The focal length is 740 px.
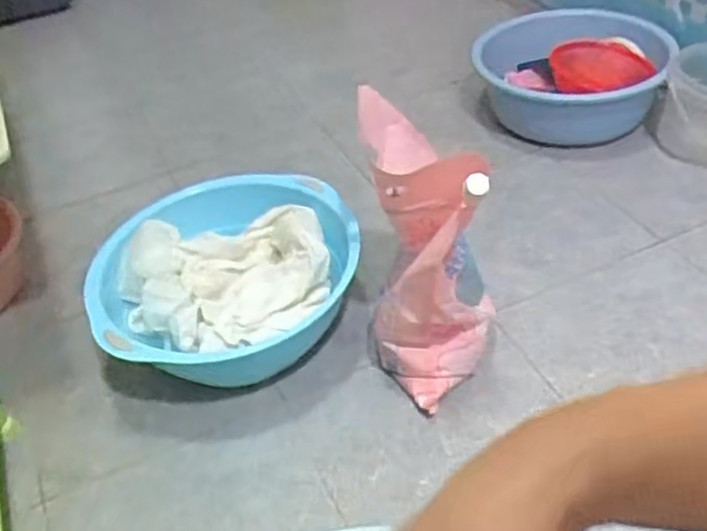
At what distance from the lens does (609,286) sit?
3.398 ft

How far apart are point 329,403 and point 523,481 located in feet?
2.255

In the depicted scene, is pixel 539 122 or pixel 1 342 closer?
pixel 1 342

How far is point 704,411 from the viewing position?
0.246 meters

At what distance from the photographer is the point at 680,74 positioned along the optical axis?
1239 millimetres

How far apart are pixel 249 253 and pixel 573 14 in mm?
831

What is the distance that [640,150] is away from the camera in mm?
1255

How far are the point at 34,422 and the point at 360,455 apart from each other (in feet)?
1.433

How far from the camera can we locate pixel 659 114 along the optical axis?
49.23 inches

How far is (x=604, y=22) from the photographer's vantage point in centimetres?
144.6

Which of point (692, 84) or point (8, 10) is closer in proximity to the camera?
point (692, 84)

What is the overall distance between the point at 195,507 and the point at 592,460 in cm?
68.7

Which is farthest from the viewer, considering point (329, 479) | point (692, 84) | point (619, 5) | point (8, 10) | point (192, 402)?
point (8, 10)

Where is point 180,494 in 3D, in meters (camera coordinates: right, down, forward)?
(-0.200, 0.264, 0.855)

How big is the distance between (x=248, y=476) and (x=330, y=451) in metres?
0.099

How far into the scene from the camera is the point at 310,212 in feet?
3.417

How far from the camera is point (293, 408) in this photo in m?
0.935

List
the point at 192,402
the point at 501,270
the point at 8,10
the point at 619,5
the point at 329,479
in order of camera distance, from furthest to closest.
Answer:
the point at 8,10 > the point at 619,5 > the point at 501,270 > the point at 192,402 > the point at 329,479

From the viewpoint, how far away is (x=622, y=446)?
24.4 cm

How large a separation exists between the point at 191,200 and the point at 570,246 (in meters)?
0.573

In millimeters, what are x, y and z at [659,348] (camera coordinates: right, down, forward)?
(384, 104, 928)

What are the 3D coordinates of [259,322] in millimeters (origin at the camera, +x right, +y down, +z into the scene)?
(-119, 73, 941)
